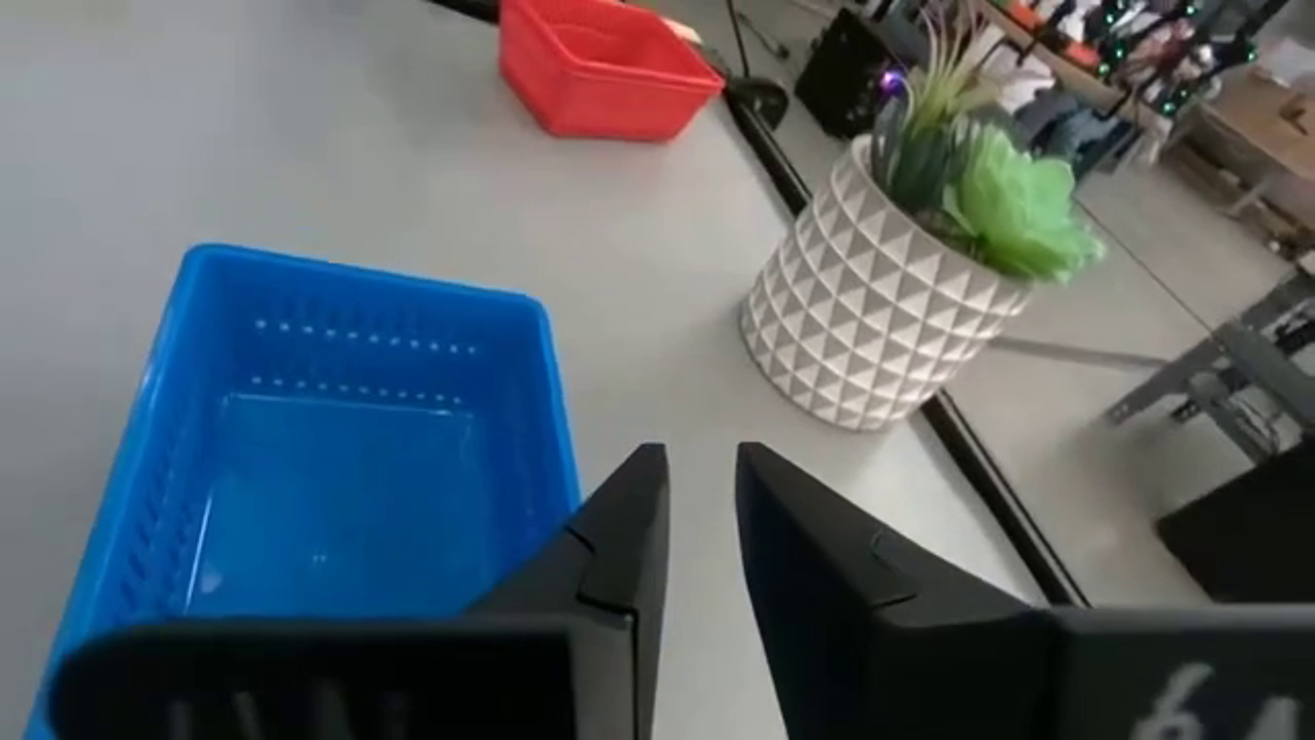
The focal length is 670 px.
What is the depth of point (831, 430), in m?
0.39
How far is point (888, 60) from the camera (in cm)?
325.0
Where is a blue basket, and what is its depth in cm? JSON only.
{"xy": [344, 482], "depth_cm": 23.1}
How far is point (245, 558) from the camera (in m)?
0.20
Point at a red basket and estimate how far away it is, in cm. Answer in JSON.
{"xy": [609, 79], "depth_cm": 44.7}
